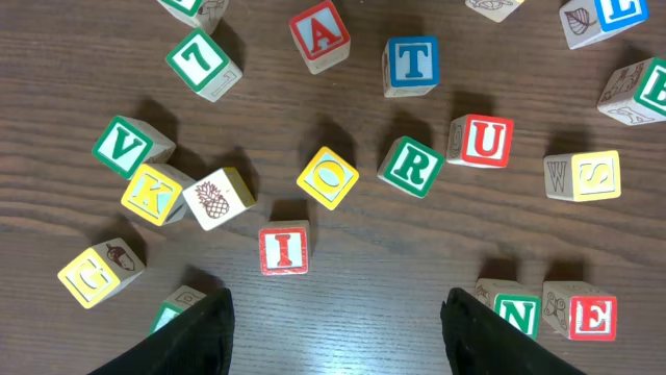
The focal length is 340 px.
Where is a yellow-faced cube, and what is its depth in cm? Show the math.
Location: (107, 266)
Endpoints: (85, 251), (117, 291)
Apparent span = √((117 - 85)² + (291 - 251)²) = 51 px
Physical span ≈ 3.2 cm
Depth = focal length × physical span / apparent span = 340 × 3.2 / 51 = 21.3 cm
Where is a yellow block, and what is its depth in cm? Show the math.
Location: (329, 177)
Endpoints: (313, 197), (342, 159)
Apparent span = √((342 - 313)² + (197 - 159)²) = 48 px
Physical span ≈ 3.0 cm
Depth = focal length × physical span / apparent span = 340 × 3.0 / 48 = 21.2 cm
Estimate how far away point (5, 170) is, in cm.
24.0
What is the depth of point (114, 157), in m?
0.209
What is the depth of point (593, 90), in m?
0.238
